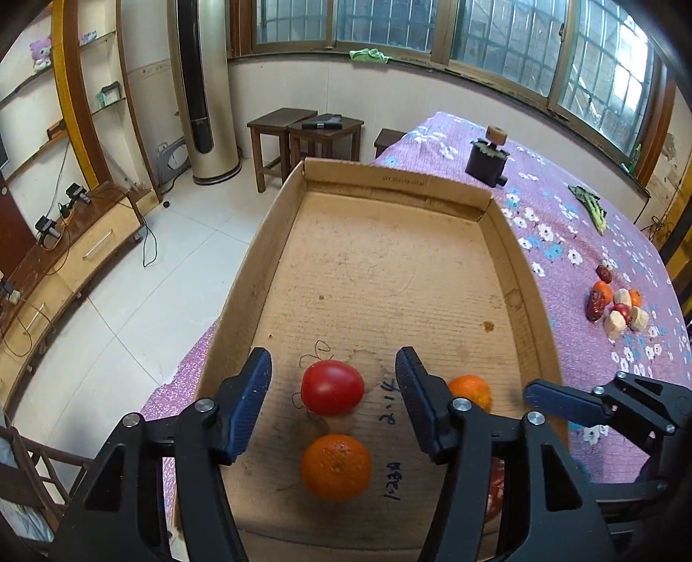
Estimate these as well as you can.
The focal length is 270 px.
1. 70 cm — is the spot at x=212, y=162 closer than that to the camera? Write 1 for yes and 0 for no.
0
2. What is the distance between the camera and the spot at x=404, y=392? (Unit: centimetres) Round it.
10 cm
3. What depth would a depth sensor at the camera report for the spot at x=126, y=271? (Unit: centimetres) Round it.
115 cm
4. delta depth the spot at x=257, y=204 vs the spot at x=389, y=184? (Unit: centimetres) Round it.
126 cm
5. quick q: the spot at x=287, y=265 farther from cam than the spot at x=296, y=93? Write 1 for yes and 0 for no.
0
